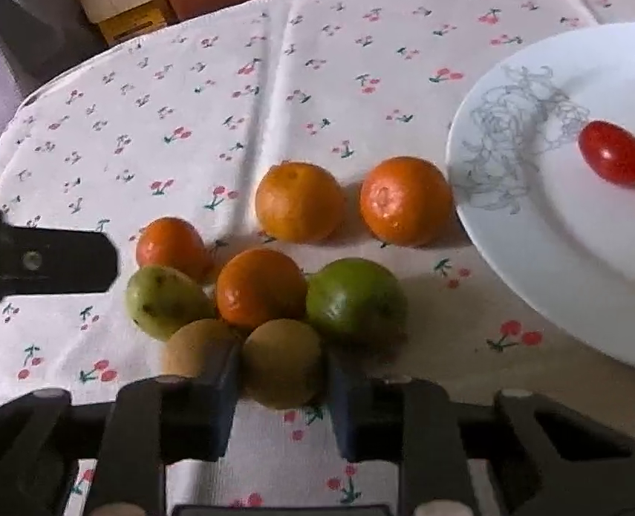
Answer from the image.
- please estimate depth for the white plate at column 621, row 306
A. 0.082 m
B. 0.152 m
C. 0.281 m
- B
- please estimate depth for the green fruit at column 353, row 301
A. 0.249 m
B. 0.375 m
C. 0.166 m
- C
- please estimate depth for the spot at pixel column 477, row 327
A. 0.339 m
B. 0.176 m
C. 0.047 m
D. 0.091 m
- B
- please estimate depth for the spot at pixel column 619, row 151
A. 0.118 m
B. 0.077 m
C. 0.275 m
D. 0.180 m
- D
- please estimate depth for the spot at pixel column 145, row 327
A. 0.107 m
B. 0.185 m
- B
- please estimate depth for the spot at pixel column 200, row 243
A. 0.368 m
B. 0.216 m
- B
